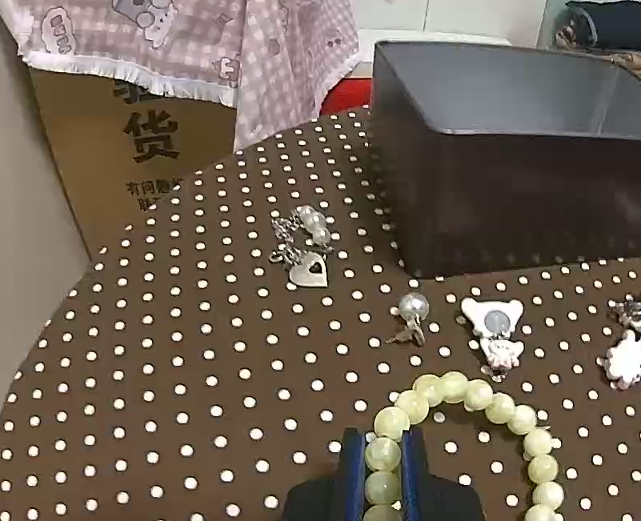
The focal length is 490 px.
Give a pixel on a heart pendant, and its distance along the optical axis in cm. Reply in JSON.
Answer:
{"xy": [306, 274], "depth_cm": 20.1}

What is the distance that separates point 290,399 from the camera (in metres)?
0.162

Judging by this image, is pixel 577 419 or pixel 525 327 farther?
pixel 525 327

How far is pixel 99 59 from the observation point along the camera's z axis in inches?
27.28

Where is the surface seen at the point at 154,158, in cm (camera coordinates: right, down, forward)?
(-31.0, -19.2, 87.6)

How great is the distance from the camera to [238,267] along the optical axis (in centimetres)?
20.8

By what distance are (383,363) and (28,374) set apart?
0.140m

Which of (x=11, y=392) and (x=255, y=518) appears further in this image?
(x=11, y=392)

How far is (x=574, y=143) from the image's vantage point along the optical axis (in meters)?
0.159

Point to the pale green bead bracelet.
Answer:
(496, 414)

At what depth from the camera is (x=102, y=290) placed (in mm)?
201

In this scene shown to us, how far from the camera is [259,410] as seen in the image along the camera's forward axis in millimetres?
159

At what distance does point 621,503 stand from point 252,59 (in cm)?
66.8

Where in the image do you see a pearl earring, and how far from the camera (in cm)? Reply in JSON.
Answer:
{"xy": [412, 314], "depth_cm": 17.9}

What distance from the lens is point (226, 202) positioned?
0.241 metres

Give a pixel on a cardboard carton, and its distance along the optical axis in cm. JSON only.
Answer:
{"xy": [119, 158], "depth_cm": 87.2}

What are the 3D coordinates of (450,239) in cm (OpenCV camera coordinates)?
(5.0, -0.9, 18.7)

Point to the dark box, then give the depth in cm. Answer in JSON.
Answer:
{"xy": [533, 158], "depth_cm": 16.3}

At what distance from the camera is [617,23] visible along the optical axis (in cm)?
111.6

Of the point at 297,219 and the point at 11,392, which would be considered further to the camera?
the point at 297,219

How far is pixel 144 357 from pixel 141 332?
0.012m

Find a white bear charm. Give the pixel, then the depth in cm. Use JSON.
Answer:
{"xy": [492, 331], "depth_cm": 17.3}

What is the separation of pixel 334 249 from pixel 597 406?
0.124 meters
